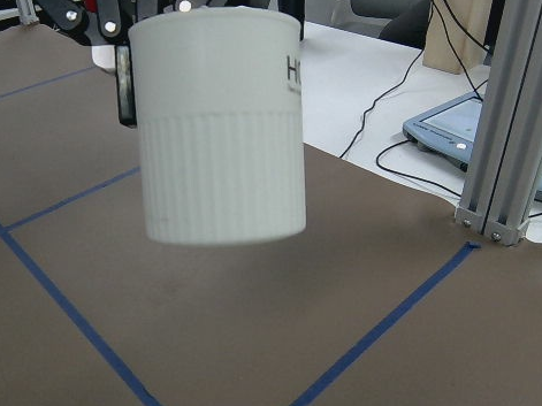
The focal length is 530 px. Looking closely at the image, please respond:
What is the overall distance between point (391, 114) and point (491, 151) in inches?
21.54

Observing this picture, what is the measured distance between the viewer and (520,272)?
21.40 inches

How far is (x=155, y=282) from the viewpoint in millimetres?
538

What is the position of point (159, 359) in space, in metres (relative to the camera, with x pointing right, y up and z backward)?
(-0.097, -0.136, -0.460)

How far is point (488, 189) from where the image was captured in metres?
0.556

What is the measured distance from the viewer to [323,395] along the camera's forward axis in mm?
432

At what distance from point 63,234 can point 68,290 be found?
9.9 cm

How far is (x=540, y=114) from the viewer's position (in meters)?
0.488

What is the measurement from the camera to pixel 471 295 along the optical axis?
1.711 ft

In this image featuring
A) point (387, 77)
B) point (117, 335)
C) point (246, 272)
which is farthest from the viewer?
point (387, 77)

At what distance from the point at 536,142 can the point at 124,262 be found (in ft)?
1.381

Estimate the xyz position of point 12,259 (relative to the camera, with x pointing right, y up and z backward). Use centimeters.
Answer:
(-28.5, -6.2, -57.0)

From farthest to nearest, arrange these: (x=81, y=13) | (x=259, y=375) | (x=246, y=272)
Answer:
1. (x=246, y=272)
2. (x=259, y=375)
3. (x=81, y=13)

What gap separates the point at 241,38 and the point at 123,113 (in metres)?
0.078

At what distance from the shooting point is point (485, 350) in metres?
0.469

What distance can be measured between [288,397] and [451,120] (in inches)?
27.47

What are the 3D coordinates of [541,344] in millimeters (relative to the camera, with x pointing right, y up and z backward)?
(231, -121, -473)

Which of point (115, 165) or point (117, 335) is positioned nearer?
point (117, 335)

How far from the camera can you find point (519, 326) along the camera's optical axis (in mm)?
490

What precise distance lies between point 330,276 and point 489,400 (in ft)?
0.585

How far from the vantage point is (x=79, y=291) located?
20.78 inches

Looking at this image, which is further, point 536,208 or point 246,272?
point 536,208
